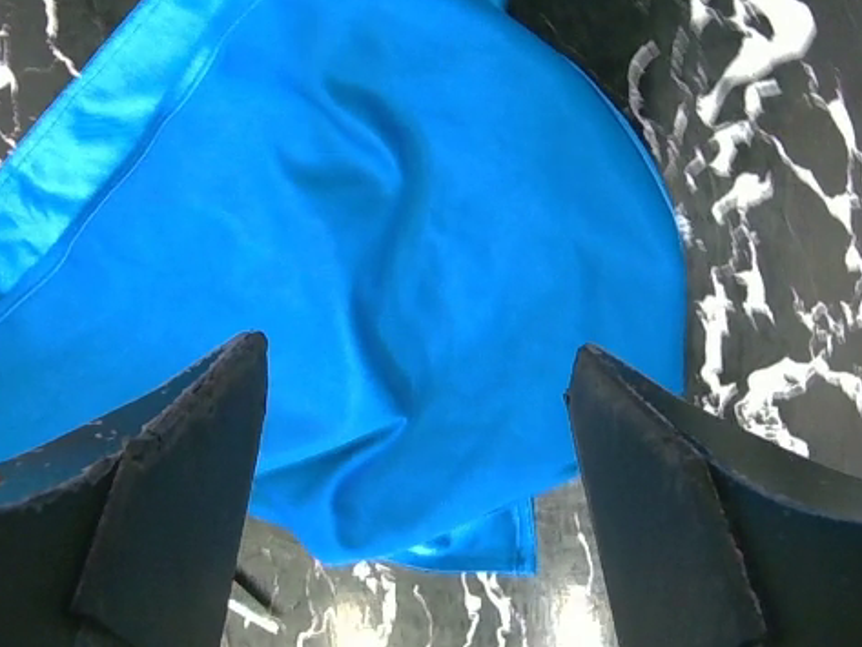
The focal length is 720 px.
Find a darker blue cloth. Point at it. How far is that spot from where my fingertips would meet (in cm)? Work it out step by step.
Where the fingertips would meet: at (408, 358), depth ≈ 14.9 cm
Darker blue cloth: at (319, 148), depth ≈ 26.0 cm
Forward = object depth - fingertip depth = 26.0 - 14.9 = 11.1 cm
Right of the fingertips ≈ -3.4 cm
Down from the fingertips ≈ -6.2 cm
Straight-line distance = sqrt(forward^2 + right^2 + down^2) = sqrt(11.1^2 + (-3.4)^2 + (-6.2)^2) = 13.2 cm
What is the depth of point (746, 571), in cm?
6.9
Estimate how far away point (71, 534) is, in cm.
6.9
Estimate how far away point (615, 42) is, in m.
0.257
